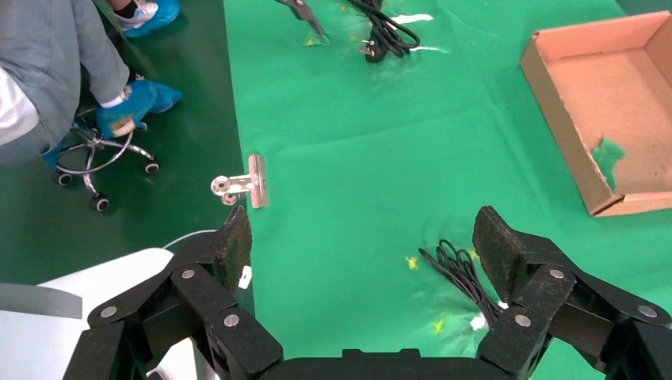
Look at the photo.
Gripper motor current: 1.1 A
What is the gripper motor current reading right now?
The gripper motor current is 1.1 A.
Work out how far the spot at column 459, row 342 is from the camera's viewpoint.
It's 334 millimetres away.
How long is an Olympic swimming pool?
50 metres
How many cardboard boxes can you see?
There is one cardboard box.
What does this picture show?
It shows a robot-style gripper above a green-covered work table with a few items on it, and a person sitting nearby.
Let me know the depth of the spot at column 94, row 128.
The camera is 1178 millimetres from the spot at column 94, row 128.
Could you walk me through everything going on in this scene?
A black gripper reaches over a table covered with a bright green cloth, where black cable and an open cardboard box are lying. A silver clip is fastened at the cloth's left edge. Beyond it, someone in blue shoe covers sits on a wheeled chair on a dark green floor.
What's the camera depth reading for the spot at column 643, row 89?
434 millimetres from the camera.
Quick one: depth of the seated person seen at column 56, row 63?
827 millimetres or so.
